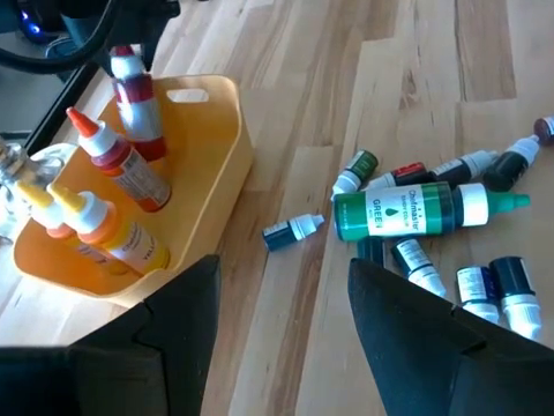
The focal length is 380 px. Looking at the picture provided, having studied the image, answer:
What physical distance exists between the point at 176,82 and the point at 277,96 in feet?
0.389

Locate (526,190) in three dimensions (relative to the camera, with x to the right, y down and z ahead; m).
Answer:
(0.177, -0.013, 0.274)

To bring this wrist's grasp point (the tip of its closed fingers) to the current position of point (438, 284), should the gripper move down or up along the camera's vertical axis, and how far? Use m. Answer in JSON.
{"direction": "down", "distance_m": 0.029}

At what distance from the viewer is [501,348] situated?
0.061 meters

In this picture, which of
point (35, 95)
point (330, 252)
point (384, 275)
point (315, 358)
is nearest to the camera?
point (384, 275)

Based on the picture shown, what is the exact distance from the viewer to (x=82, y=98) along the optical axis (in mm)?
549

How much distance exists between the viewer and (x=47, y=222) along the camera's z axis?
26.4cm

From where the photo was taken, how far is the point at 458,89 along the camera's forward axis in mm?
345

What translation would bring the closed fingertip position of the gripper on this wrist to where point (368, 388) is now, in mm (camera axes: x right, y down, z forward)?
(52, 92, 123)

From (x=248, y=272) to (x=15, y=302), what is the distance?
0.254m

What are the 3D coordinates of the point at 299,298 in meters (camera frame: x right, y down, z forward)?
(0.016, 0.067, 0.278)

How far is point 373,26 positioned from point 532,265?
1.033 ft

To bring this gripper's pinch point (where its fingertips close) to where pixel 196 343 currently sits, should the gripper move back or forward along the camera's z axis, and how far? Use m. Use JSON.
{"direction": "back", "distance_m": 0.034}

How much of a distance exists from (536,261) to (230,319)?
21.2cm

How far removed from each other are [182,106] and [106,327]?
0.326 m

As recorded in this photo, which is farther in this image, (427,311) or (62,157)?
(62,157)

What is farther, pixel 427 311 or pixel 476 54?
pixel 476 54

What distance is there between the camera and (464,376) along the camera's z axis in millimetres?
61

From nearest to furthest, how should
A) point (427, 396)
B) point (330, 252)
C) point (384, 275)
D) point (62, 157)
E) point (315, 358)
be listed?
point (427, 396)
point (384, 275)
point (315, 358)
point (330, 252)
point (62, 157)

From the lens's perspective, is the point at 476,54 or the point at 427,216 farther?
the point at 476,54

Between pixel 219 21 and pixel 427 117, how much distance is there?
0.367m

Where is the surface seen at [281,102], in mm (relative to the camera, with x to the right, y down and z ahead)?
(4, -115, 408)

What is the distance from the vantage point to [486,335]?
6.6 cm

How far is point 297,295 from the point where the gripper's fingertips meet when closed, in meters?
0.176

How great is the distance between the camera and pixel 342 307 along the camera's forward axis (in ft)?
0.871

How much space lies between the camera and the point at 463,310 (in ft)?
0.250

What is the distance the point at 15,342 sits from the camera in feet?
1.097
